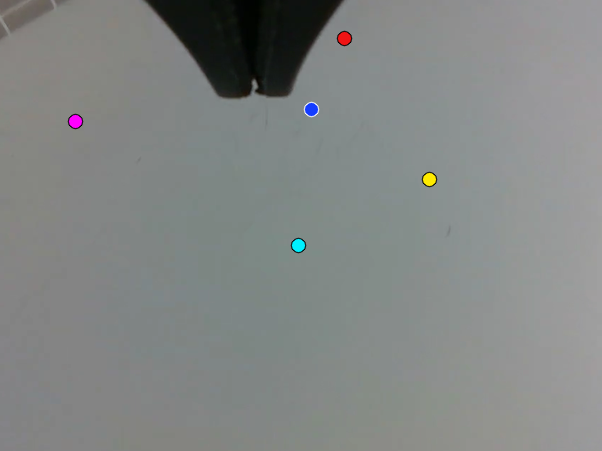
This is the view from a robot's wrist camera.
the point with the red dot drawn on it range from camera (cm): 58.2
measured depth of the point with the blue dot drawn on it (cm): 55.2
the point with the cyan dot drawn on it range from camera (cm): 50.5
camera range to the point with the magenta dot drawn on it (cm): 55.5
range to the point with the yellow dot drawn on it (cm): 52.1
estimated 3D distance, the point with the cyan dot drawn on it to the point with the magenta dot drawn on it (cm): 22.7
